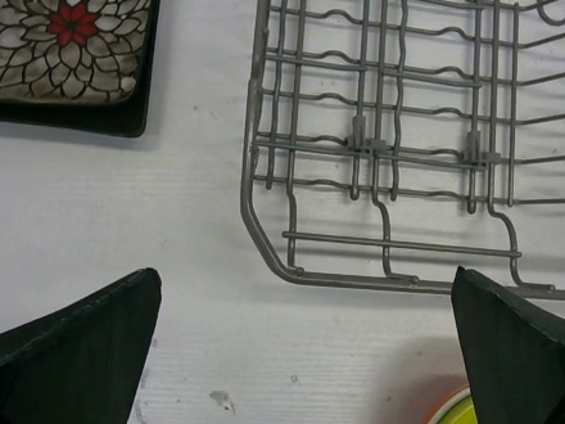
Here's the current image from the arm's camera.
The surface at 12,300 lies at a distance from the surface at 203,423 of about 14.2 cm.
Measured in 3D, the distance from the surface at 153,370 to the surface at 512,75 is 32.1 cm.
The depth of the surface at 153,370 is 32.5 cm.
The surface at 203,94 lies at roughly 34.3 cm from the camera.
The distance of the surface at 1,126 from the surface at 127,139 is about 7.8 cm.
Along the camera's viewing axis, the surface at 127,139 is 33.8 cm out.
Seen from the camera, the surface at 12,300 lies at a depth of 32.5 cm.
